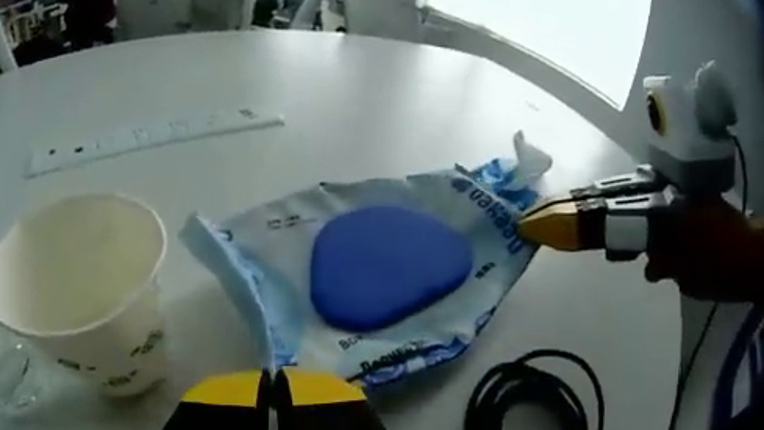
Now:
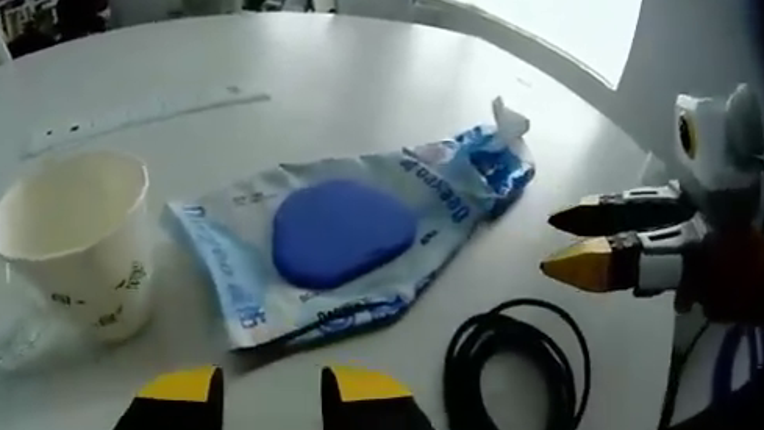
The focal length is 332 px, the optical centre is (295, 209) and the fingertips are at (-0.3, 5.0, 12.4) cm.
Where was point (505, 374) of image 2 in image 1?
[525, 425]
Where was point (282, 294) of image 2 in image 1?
[318, 340]
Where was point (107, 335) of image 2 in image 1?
[119, 392]
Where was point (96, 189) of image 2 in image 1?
[103, 243]
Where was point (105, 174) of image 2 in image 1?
[113, 225]
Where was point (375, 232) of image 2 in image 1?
[427, 263]
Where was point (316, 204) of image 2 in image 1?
[358, 231]
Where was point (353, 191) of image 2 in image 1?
[399, 217]
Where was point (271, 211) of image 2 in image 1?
[310, 238]
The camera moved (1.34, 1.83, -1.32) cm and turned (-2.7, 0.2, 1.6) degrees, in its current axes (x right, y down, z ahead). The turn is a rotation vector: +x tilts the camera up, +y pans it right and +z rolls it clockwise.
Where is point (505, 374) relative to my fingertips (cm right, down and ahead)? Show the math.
Match in image 1: (525, 425)
Lens distortion: too large to triangulate
Depth by eye ≈ 14.2 cm
Right of the camera ≈ 11.9 cm
Down from the camera ≈ 9.3 cm
From the fingertips = (right, down, depth) − fingertips = (11.9, 9.3, 14.2) − (-0.3, 5.0, 12.4) = (12.2, 4.3, 1.8) cm
Between the fingers? no
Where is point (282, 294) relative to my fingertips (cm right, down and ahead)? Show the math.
Match in image 1: (318, 340)
Lens distortion: too large to triangulate
Depth by eye ≈ 16.4 cm
Right of the camera = (x − centre x) × depth ÷ focal length = (282 − 295) × 16.4 ÷ 332 = -0.6 cm
Down from the camera = (y − centre y) × depth ÷ focal length = (294 − 209) × 16.4 ÷ 332 = 4.2 cm
From the fingertips = (right, down, depth) − fingertips = (-0.6, 4.2, 16.4) − (-0.3, 5.0, 12.4) = (-0.3, -0.8, 4.0) cm
Between the fingers? no
